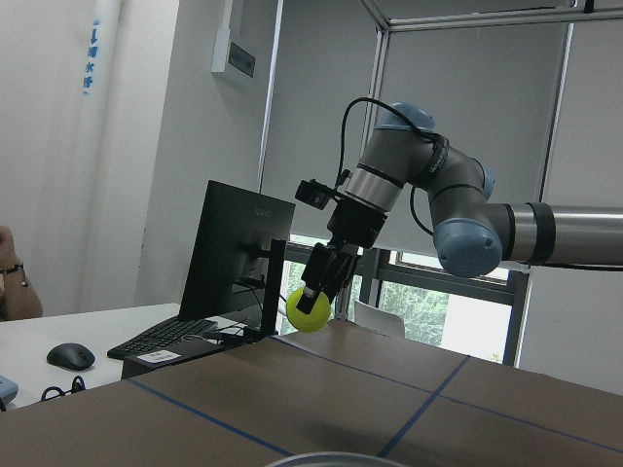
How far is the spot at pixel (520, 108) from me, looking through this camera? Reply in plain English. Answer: The camera is 88.7 in from the spot at pixel (520, 108).
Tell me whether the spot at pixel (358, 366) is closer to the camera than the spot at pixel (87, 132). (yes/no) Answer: Yes
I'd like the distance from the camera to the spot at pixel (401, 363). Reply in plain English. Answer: I'd estimate 41.1 in.
